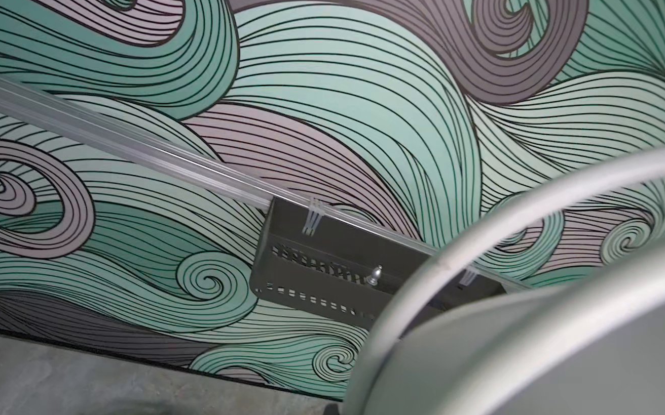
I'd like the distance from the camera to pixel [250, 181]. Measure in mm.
478 mm
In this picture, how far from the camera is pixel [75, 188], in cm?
49.8 cm
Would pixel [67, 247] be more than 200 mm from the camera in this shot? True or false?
true
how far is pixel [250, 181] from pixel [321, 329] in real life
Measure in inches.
12.7 in
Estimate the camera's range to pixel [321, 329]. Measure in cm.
65.5 cm
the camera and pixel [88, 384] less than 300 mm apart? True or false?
false
